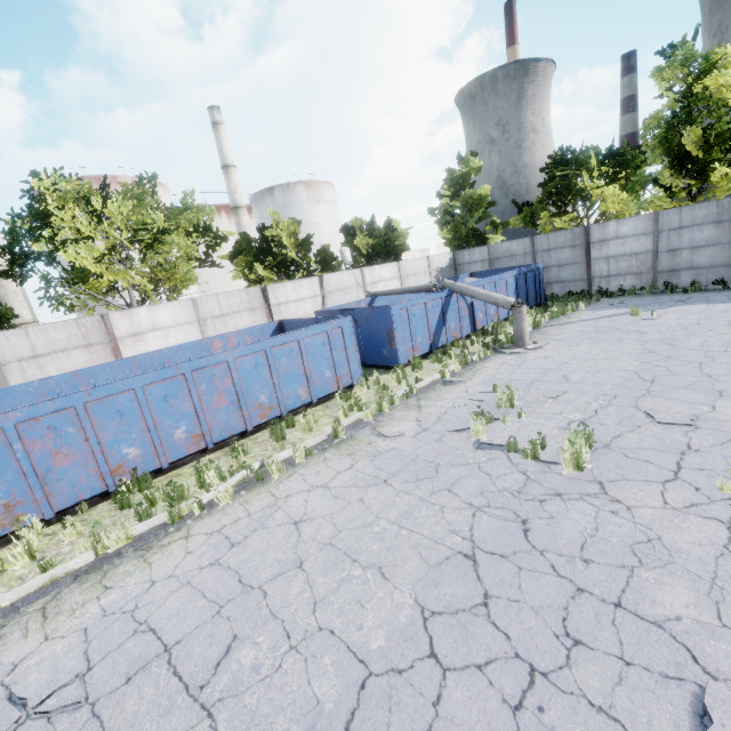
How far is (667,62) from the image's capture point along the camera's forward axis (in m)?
17.0

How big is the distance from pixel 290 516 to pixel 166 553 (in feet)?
6.14

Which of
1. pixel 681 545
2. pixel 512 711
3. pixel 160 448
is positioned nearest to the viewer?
pixel 512 711

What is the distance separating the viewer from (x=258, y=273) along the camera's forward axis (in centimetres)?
1870

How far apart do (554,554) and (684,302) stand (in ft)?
52.1

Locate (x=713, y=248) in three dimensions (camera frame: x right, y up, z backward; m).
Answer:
(15.55, 5.24, -16.34)

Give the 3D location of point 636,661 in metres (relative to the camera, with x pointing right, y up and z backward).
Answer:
(2.24, -2.45, -3.02)

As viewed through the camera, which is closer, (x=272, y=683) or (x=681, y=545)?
(x=272, y=683)

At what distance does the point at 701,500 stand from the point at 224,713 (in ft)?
18.9

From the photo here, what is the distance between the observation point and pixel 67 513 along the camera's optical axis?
6992 mm

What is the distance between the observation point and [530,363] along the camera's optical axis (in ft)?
35.7

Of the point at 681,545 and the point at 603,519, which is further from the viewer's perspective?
the point at 603,519

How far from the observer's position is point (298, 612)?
406cm

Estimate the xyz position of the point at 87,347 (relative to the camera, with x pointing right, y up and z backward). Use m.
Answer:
(-9.43, 0.60, -12.40)

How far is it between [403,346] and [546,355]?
448 cm

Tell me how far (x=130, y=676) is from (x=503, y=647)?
3.69m

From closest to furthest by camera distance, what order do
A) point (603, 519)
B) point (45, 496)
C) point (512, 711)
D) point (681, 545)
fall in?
point (512, 711)
point (681, 545)
point (603, 519)
point (45, 496)

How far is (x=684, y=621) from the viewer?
3.25 metres

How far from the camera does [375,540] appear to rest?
493cm

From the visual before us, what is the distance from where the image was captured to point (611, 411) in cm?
717

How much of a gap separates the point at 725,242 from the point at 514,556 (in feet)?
65.1

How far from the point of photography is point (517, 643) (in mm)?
3330

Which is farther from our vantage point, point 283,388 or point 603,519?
point 283,388
